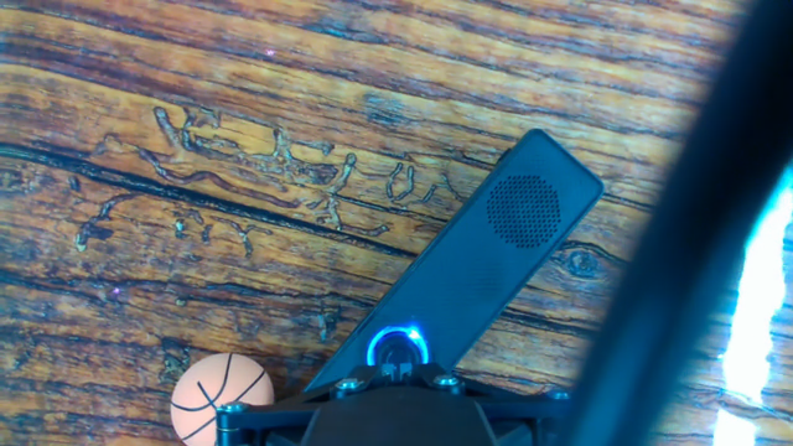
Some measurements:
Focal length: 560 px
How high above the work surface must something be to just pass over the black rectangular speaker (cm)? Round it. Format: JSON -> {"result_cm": 6}
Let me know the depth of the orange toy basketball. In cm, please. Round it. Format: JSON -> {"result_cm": 33}
